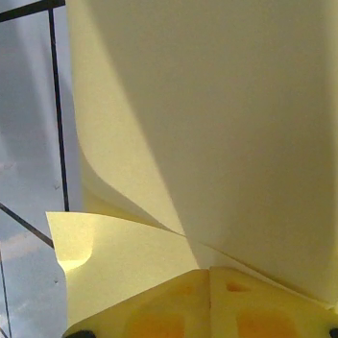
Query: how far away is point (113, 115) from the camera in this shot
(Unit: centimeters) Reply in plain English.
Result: Point (113, 115) sits about 12 cm away.
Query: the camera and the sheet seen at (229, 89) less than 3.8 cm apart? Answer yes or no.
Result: No.
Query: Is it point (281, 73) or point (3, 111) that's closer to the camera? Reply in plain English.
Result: That's point (281, 73).
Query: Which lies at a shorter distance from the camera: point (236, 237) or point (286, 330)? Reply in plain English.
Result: point (286, 330)
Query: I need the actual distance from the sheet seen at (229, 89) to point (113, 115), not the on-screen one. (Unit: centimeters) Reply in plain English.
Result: They're about 5 cm apart.
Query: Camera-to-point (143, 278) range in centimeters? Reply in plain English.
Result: The depth is 12 cm.
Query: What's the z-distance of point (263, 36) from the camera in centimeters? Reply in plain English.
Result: 7 cm, roughly.
